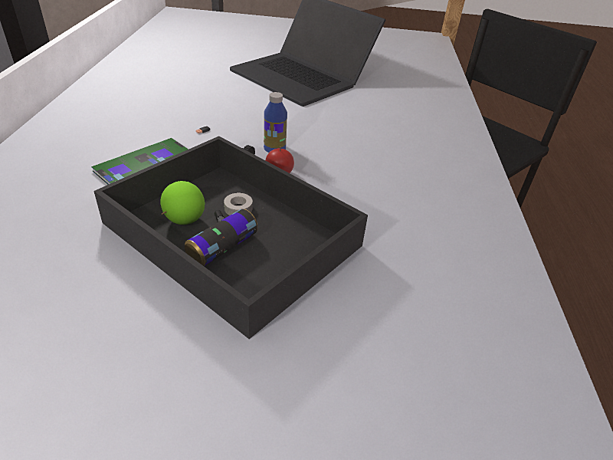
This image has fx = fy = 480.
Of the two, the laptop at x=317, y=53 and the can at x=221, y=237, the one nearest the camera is the can.
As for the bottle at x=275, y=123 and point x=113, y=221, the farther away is the bottle at x=275, y=123.
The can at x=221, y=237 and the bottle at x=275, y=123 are 382 millimetres apart.
